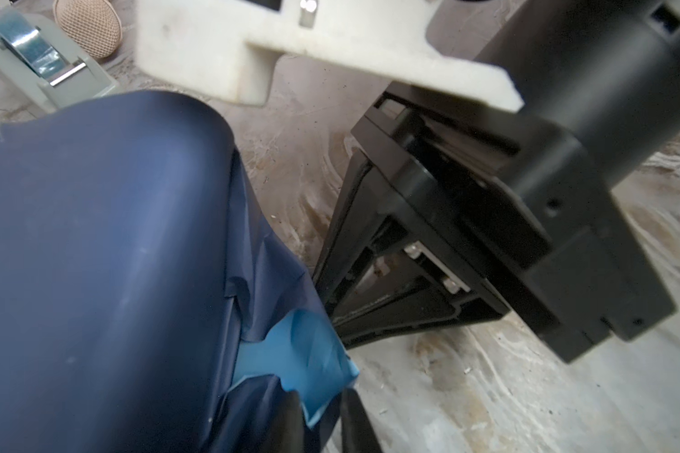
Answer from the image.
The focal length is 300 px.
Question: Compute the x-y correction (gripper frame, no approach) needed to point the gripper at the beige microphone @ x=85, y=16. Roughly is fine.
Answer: 20 cm left / 13 cm up

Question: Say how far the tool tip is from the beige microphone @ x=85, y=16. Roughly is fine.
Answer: 34 cm

